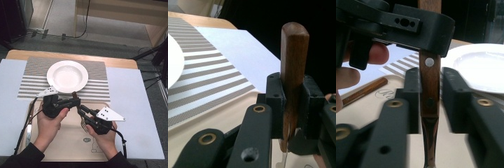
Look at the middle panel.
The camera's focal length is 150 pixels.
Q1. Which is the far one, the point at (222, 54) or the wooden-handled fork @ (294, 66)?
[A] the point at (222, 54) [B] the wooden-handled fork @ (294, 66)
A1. [A] the point at (222, 54)

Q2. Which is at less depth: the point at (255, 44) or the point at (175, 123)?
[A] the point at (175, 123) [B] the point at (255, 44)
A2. [A] the point at (175, 123)

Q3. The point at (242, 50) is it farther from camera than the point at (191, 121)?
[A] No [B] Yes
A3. [B] Yes

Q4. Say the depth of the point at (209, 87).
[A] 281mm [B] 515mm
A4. [A] 281mm

